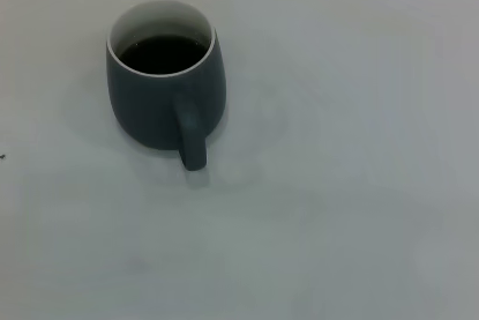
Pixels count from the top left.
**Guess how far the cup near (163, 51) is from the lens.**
Looks like 57 centimeters.

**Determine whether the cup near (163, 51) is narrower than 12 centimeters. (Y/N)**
Y

